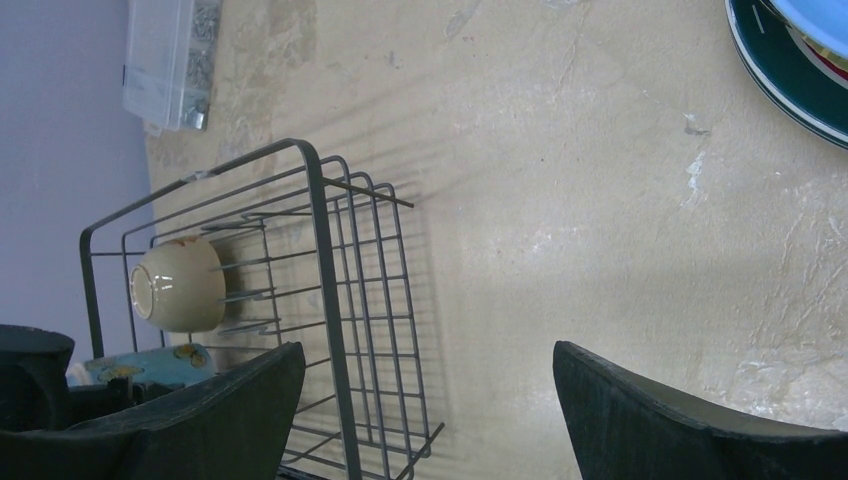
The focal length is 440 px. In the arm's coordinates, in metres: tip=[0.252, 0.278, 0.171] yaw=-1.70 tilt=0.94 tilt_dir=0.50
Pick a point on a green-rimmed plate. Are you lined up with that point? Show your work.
Green-rimmed plate: pixel (775, 75)
Spot straight below the gripper: (585, 298)
Offset right in the image ≈ 0.093 m
Offset up in the image ≈ 0.107 m
Image right, in the arm's axes = (cos(yaw), sin(yaw)) = (cos(-1.70), sin(-1.70)) = (-0.129, -0.992)
Image up, in the arm's axes = (-sin(yaw), cos(yaw)) = (0.992, -0.129)
Move = offset right * image right + offset up * image up = 0.093 * (-0.129, -0.992) + 0.107 * (0.992, -0.129) = (0.094, -0.106) m
Target = tip + move = (0.252, 0.278) + (0.094, -0.106) = (0.346, 0.172) m
Length of the move = sqrt(0.094^2 + (-0.106)^2) = 0.142 m
Lined up (within 0.02 m)? 0.142 >= 0.02, so no
